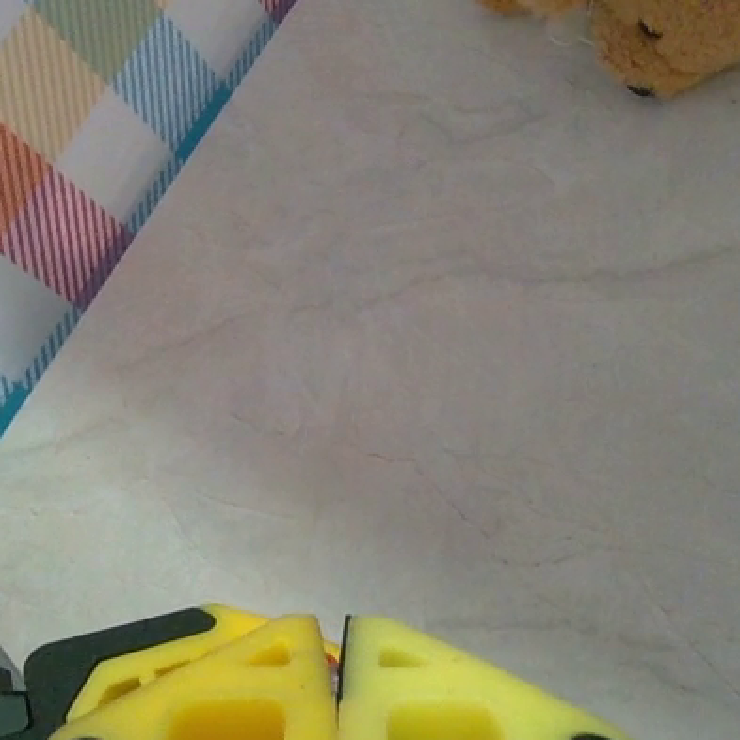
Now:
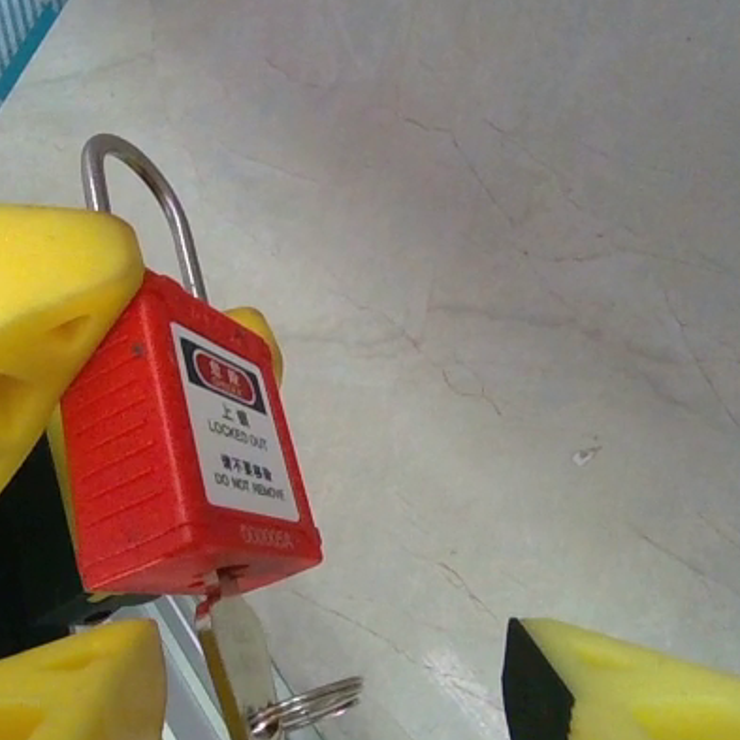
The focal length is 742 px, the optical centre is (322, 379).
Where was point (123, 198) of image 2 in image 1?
[103, 555]
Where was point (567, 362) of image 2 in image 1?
[571, 663]
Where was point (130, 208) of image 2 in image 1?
[112, 563]
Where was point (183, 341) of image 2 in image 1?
moved
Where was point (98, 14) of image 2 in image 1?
[69, 388]
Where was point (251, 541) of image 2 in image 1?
moved
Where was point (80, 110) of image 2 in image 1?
[55, 474]
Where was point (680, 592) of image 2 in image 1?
out of view
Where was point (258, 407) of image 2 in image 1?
moved
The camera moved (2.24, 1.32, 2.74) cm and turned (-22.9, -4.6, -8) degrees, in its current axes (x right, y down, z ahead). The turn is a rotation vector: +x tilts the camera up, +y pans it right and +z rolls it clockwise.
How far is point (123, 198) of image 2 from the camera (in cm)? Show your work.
Same point in image 1: (103, 555)
Lens distortion: small
Corrected for the turn = (103, 555) rotated by (22.9, 4.6, 8) degrees = (167, 227)
Disparity in x = 167 − 123 = 44 px
Pixels from centre = 167 − 322 = -155 px
Depth = (focal length × move right − pixels from centre × move ahead) / disparity = (742 × 2.24 − (-155) × 2.74) / 44 = (1662.08 − (-424.7)) / 44 = 2086.78 / 44 = 47.4 cm
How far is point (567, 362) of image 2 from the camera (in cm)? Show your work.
Same point in image 1: (571, 663)
Lens distortion: small
Corrected for the turn = (571, 663) rotated by (22.9, 4.6, 8) degrees = (598, 392)
Disparity in x = 598 − 567 = 31 px
Pixels from centre = 598 − 322 = 276 px
Depth = (focal length × move right − pixels from centre × move ahead) / disparity = (742 × 2.24 − 276 × 2.74) / 31 = (1662.08 − 756.24) / 31 = 905.84 / 31 = 29.2 cm
